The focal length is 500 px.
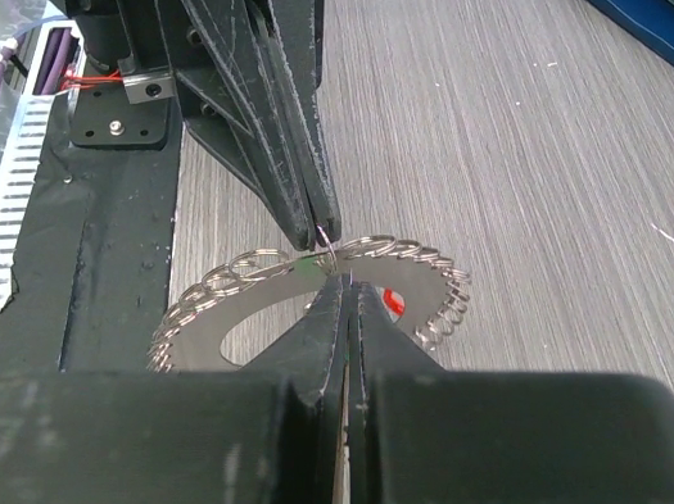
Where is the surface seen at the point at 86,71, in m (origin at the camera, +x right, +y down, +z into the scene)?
(-0.203, -0.147, 0.408)

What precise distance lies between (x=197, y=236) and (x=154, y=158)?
77mm

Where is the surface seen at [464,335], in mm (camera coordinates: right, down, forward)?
(85, 56, 335)

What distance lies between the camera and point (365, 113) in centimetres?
41.5

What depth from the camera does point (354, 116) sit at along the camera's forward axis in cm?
41.3

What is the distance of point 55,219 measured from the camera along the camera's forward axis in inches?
13.93

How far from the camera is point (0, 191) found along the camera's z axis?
36.3 cm

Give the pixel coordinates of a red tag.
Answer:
[394,302]

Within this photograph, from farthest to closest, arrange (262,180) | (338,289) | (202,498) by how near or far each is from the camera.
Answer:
(262,180), (338,289), (202,498)

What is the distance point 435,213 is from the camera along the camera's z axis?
1.232 ft

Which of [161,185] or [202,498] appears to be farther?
[161,185]

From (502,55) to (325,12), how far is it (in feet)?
0.56

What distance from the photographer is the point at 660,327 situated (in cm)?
34.5

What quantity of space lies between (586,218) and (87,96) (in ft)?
1.32

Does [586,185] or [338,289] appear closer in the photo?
[338,289]

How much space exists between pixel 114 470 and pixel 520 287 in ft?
1.16

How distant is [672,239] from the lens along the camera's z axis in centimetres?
37.7

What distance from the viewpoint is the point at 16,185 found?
36.6 centimetres
